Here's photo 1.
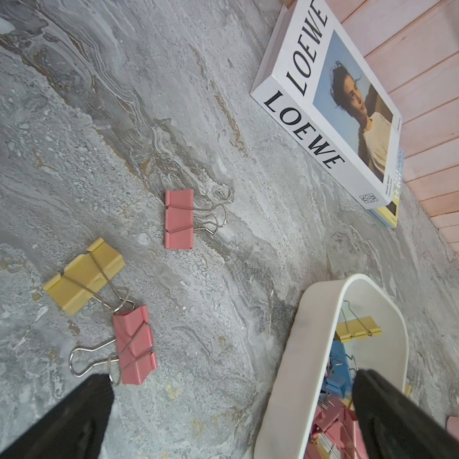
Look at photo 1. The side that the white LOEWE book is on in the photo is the right.
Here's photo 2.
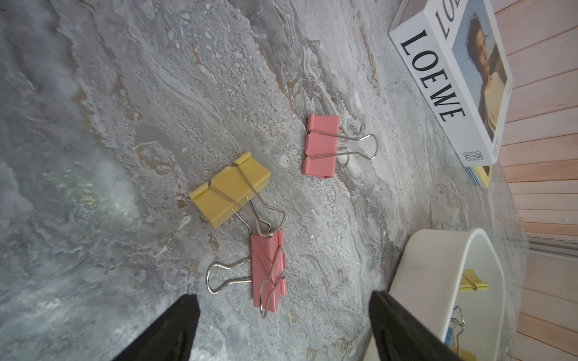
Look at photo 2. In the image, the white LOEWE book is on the right.
